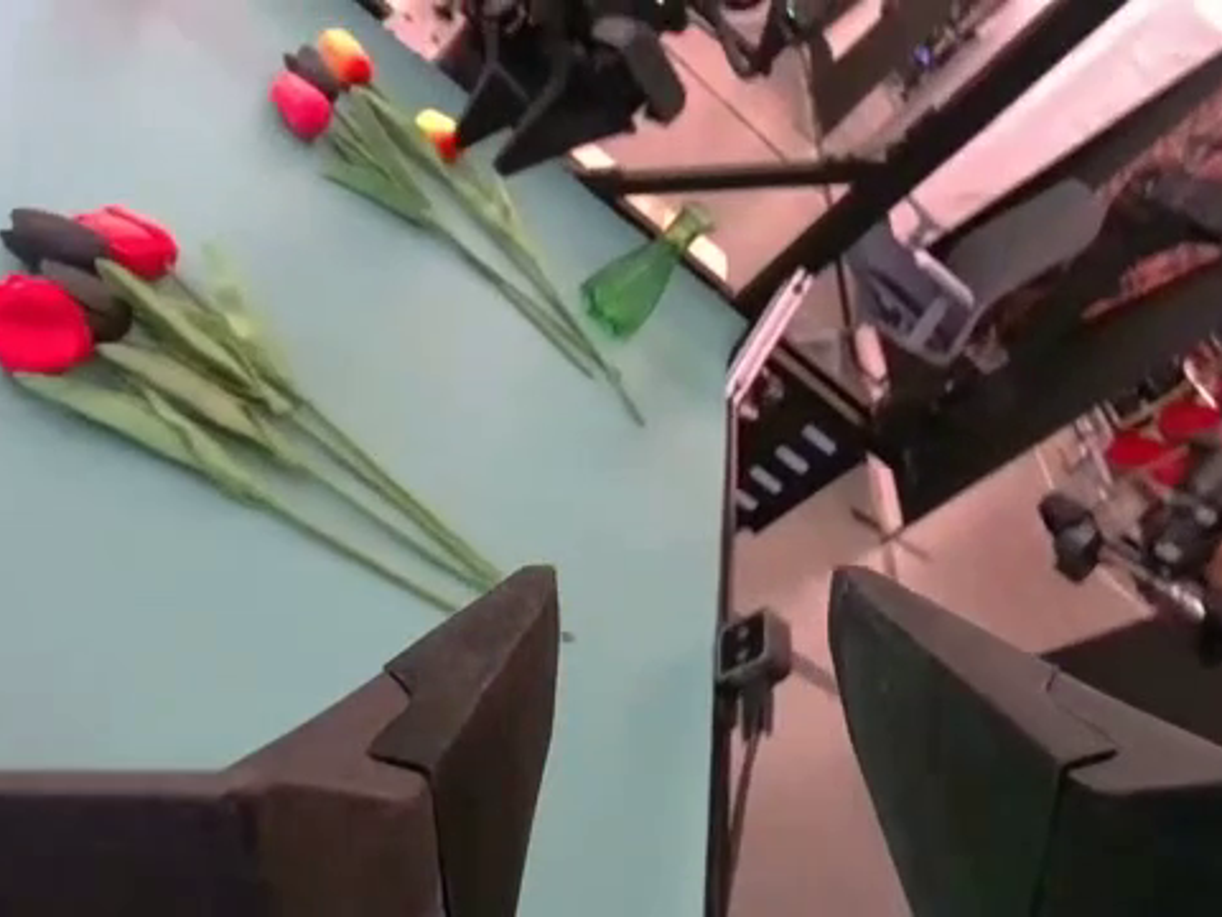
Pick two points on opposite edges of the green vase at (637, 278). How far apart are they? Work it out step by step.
True size ≈ 13.0 cm
Edges: (596, 320), (704, 212)
Size in the image = √((704 − 596)² + (320 − 212)²) = 153 px
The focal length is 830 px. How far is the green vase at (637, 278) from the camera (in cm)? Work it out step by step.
Depth = focal length × true size / size in the image = 830 × 13.0 / 153 = 70.5 cm
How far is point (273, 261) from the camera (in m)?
0.512
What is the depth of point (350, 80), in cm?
66.2
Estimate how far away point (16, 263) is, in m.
0.396
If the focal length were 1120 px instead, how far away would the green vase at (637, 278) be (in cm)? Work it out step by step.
Depth = focal length × true size / size in the image = 1120 × 13.0 / 153 = 95.2 cm
